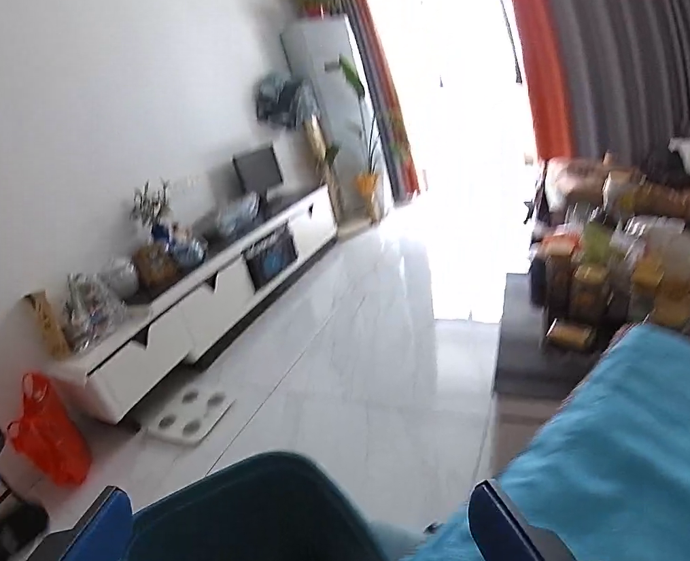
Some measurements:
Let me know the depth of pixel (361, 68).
Approximately 316.4 cm.

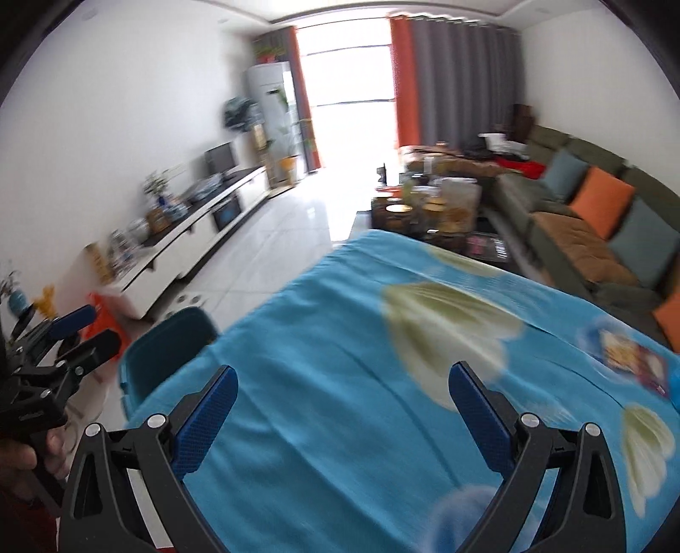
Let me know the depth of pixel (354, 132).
Approximately 325.6 cm.

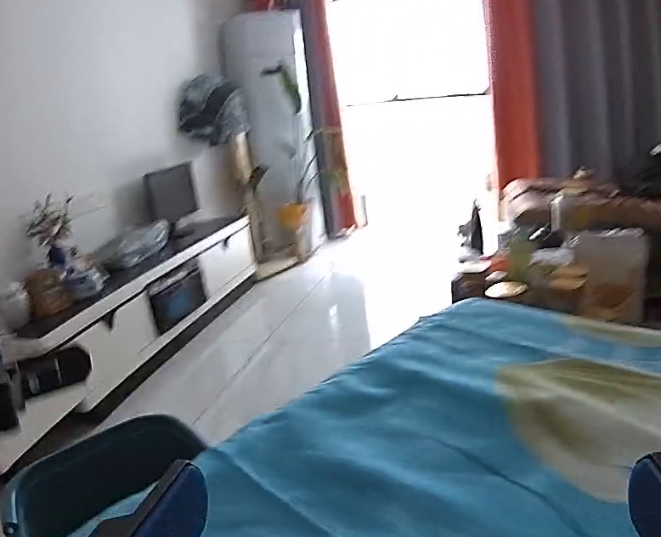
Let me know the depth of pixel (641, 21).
Approximately 295.2 cm.

